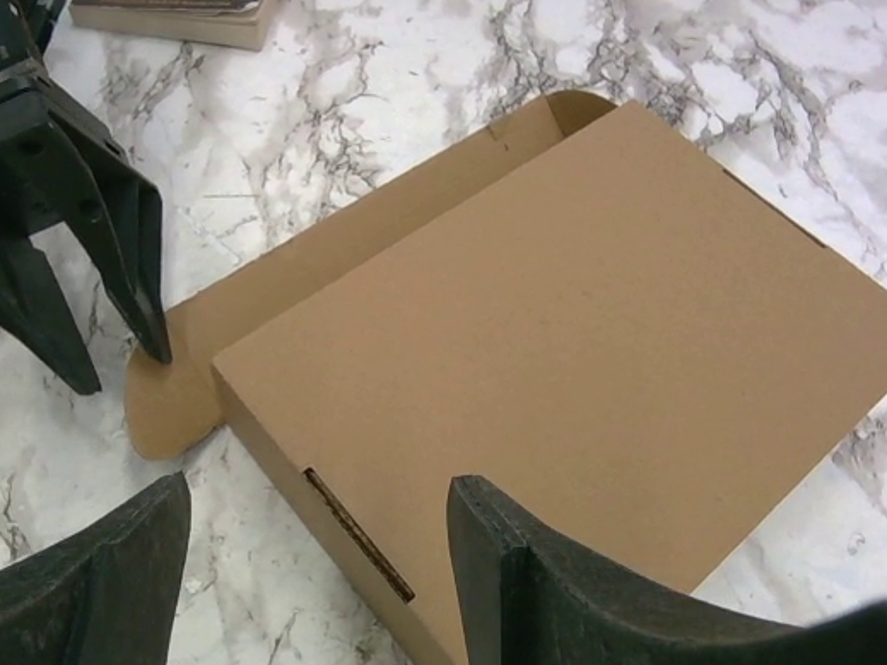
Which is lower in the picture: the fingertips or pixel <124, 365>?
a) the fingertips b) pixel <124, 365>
a
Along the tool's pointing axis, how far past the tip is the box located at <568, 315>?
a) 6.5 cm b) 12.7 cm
b
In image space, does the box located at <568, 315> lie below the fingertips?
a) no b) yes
a
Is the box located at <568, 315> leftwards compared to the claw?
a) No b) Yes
a
